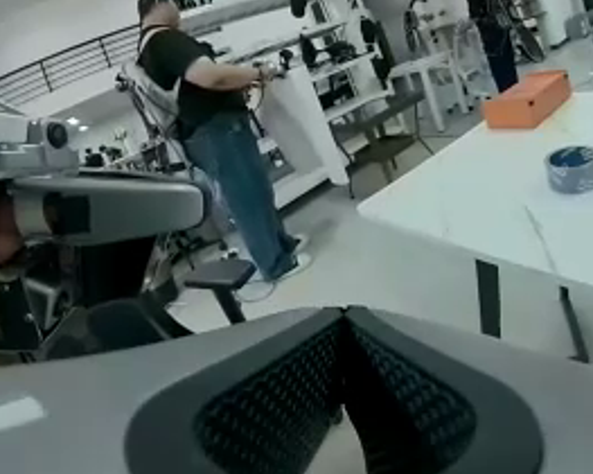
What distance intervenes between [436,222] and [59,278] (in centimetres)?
52.8

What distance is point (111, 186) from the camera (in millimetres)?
162

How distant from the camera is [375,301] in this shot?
159.4 centimetres

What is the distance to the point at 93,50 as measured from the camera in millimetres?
6489

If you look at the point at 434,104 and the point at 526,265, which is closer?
the point at 526,265

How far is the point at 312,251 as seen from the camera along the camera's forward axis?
226.8cm

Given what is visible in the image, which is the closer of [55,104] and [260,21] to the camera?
[260,21]

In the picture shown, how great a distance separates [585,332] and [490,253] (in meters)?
0.877

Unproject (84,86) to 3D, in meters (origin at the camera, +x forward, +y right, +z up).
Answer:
(6.706, -4.904, 3.054)

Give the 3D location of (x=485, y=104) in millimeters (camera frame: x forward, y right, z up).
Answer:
(746, 491, 325)

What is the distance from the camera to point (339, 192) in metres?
2.896

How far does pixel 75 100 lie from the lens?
22.044 ft

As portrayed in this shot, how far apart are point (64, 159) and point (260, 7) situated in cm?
324.1

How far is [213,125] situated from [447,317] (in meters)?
1.402

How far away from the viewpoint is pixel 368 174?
2.928 metres

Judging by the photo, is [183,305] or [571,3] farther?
[571,3]

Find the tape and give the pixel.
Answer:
(573, 172)

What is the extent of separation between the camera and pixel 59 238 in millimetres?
166
